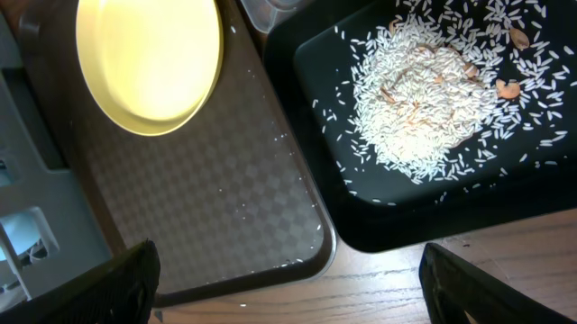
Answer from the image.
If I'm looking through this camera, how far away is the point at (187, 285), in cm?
35.6 cm.
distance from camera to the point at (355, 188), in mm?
Roughly 257 mm.
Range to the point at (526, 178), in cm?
It's roughly 20.8 cm from the lens.
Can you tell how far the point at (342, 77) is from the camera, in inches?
Close to 9.5 in.
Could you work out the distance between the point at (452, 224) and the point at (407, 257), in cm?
Around 5.7 cm.
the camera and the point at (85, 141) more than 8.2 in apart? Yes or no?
yes
